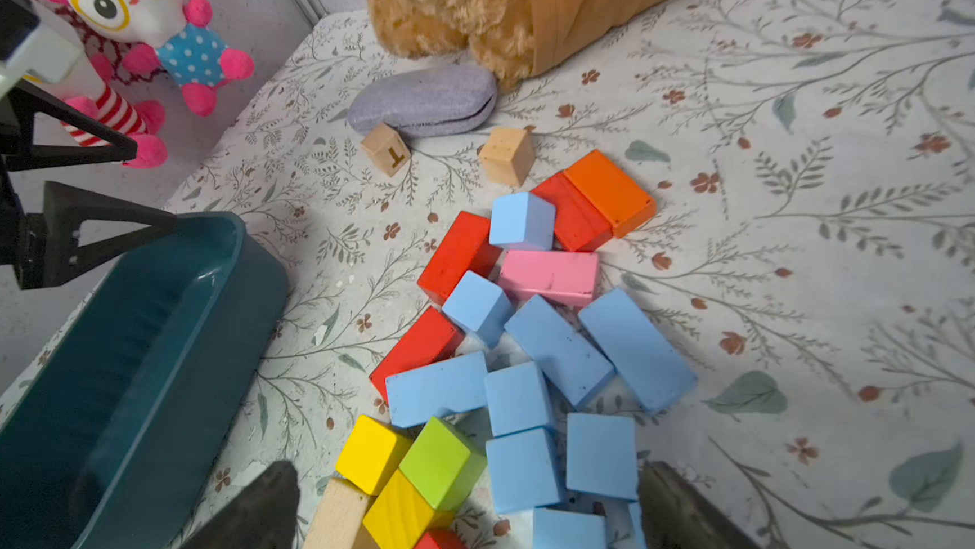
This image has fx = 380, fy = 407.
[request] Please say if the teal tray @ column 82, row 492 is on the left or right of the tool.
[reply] Pretty sure it's left.
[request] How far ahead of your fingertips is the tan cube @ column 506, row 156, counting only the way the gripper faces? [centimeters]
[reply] 22.2 centimeters forward.
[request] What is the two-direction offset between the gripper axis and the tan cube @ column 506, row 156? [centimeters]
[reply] In the gripper frame, pointing the fingers straight at the tan cube @ column 506, row 156 calls for a shift of 2.4 centimeters to the right and 3.4 centimeters up.
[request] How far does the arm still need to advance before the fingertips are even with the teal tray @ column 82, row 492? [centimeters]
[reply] Estimated 13.7 centimeters.
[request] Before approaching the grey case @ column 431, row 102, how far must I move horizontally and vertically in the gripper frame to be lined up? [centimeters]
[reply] It's 3.8 centimeters to the left and 6.3 centimeters up in the gripper's frame.
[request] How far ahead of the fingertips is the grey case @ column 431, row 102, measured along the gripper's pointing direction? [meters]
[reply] That'd be 0.297 meters.
